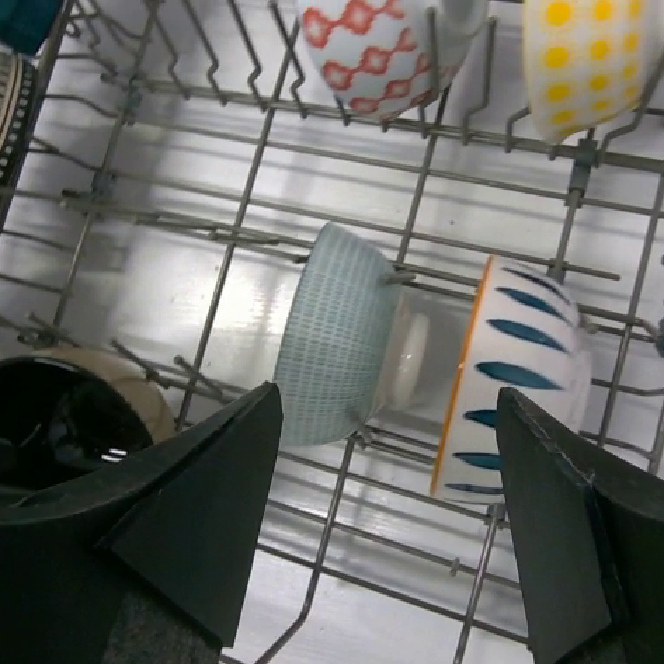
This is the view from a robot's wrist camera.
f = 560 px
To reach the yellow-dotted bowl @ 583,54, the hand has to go right.
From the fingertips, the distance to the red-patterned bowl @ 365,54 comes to 19.0 centimetres.
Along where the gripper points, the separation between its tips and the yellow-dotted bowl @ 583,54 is 15.5 centimetres.
